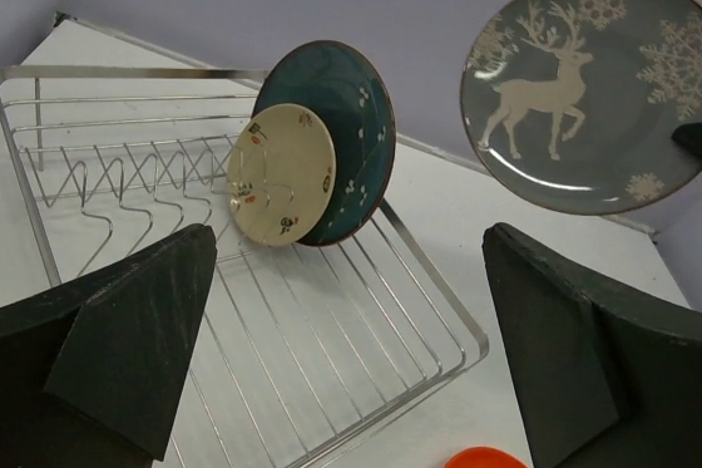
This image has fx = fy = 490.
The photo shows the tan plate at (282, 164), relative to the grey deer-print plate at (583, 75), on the left.
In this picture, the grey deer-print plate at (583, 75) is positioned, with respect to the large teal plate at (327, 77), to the right.
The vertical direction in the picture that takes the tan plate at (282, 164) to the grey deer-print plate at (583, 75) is up.
